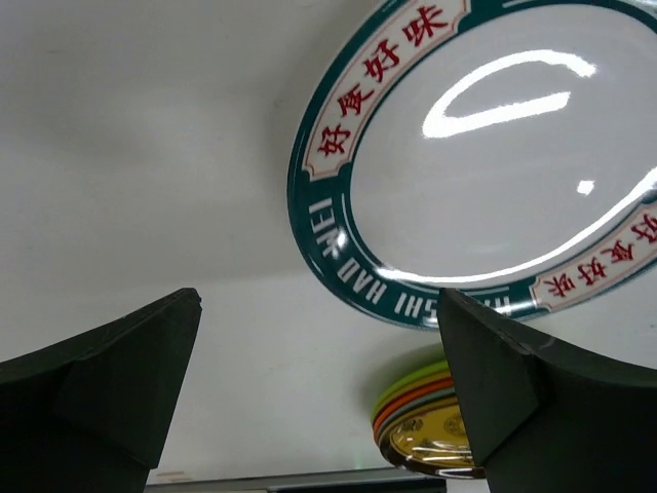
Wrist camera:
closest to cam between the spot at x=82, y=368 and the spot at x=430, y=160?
The spot at x=82, y=368.
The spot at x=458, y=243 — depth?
About 198mm.
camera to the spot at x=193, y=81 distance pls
About 144mm.
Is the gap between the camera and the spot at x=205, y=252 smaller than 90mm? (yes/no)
No.
